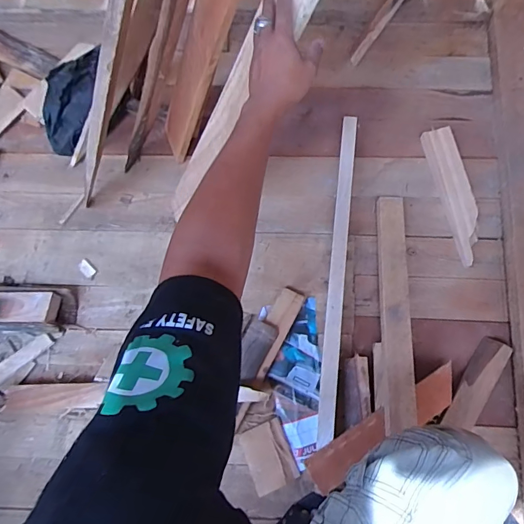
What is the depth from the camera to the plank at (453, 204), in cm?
88.4
